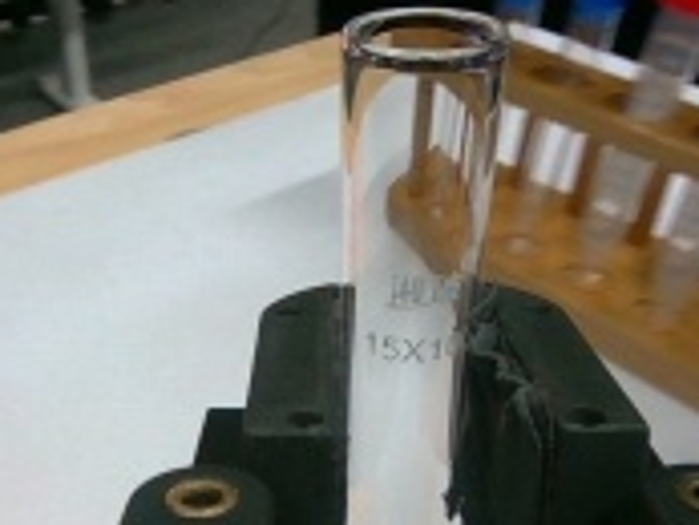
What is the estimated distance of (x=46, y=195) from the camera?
391mm

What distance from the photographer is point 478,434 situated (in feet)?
0.295

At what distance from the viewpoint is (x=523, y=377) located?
3.28 inches

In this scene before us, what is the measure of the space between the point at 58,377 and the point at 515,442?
0.800ft

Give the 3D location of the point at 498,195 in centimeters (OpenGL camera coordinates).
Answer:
(6.4, 2.8, -38.5)

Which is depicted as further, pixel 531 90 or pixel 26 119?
pixel 26 119

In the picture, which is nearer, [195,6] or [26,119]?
[26,119]

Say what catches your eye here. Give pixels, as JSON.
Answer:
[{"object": "clear glass test tube", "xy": [410, 312]}]

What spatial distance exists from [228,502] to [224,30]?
231.2 centimetres

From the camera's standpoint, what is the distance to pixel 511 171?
401 mm

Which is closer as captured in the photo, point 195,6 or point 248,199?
point 248,199

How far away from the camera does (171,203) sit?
0.391m

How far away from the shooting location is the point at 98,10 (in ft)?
7.445

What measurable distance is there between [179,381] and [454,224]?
237 millimetres

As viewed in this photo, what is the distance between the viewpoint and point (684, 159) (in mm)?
274

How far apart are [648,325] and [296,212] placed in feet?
0.519

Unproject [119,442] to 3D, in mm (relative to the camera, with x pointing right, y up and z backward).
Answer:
(-73, -57, -272)

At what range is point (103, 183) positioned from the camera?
40.3 centimetres
